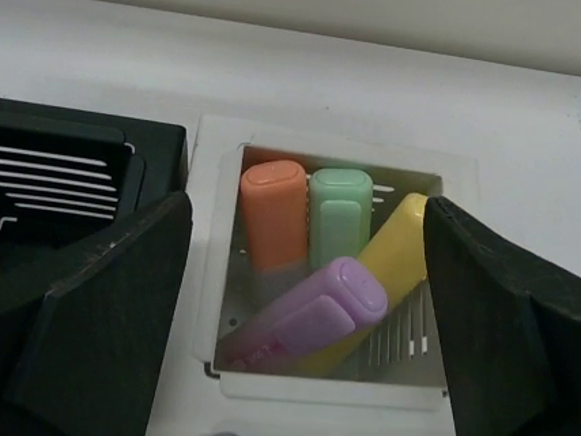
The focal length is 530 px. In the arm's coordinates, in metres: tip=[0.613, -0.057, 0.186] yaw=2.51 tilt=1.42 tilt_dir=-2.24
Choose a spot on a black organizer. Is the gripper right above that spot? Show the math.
Black organizer: pixel (17, 184)
Where the gripper would land: (272, 265)
Gap right in the picture ≈ -0.103 m
Gap up in the picture ≈ 0.032 m
Picture right, in the arm's axes = (cos(yaw), sin(yaw)) = (cos(2.51), sin(2.51)) = (-0.807, 0.590)
Picture up, in the arm's axes = (-sin(yaw), cos(yaw)) = (-0.590, -0.807)
Move = gap right × picture right + gap up × picture up = -0.103 × (-0.807, 0.590) + 0.032 × (-0.590, -0.807) = (0.064, -0.087) m
Goal = tip + move = (0.613, -0.057) + (0.064, -0.087) = (0.677, -0.144) m
Length of the move = √(0.064² + (-0.087)²) = 0.108 m
Lined up (within 0.02 m)? 0.108 ≥ 0.02, so no
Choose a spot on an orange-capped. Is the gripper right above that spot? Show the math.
Orange-capped: pixel (274, 213)
Where the gripper would land: (272, 265)
Gap right in the picture ≈ -0.003 m
Gap up in the picture ≈ 0.011 m
Picture right, in the arm's axes = (cos(yaw), sin(yaw)) = (cos(2.51), sin(2.51)) = (-0.807, 0.590)
Picture up, in the arm's axes = (-sin(yaw), cos(yaw)) = (-0.590, -0.807)
Move = gap right × picture right + gap up × picture up = -0.003 × (-0.807, 0.590) + 0.011 × (-0.590, -0.807) = (-0.004, -0.011) m
Goal = tip + move = (0.613, -0.057) + (-0.004, -0.011) = (0.609, -0.068) m
Length of the move = √((-0.004)² + (-0.011)²) = 0.012 m
Lined up (within 0.02 m)? 0.012 < 0.02, so yes
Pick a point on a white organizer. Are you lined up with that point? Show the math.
White organizer: pixel (336, 388)
Where the gripper would land: (272, 265)
Gap right in the picture ≈ 0.017 m
Gap up in the picture ≈ -0.044 m
Picture right, in the arm's axes = (cos(yaw), sin(yaw)) = (cos(2.51), sin(2.51)) = (-0.807, 0.590)
Picture up, in the arm's axes = (-sin(yaw), cos(yaw)) = (-0.590, -0.807)
Move = gap right × picture right + gap up × picture up = 0.017 × (-0.807, 0.590) + (-0.044) × (-0.590, -0.807) = (0.012, 0.046) m
Goal = tip + move = (0.613, -0.057) + (0.012, 0.046) = (0.625, -0.011) m
Length of the move = √(0.012² + 0.046²) = 0.048 m
Lined up (within 0.02 m)? 0.048 ≥ 0.02, so no
